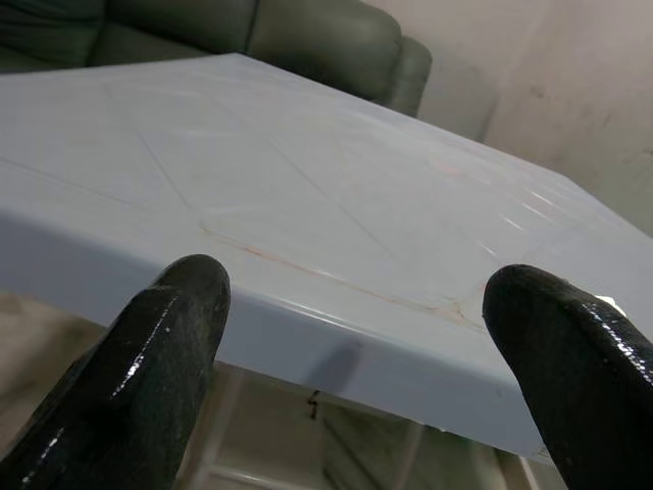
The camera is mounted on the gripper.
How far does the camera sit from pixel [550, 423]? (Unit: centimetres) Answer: 7.7
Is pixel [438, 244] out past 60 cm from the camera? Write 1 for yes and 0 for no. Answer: 0
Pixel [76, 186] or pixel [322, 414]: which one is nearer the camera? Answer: pixel [76, 186]
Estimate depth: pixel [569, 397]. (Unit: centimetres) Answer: 7.1
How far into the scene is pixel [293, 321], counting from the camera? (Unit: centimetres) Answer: 17.5
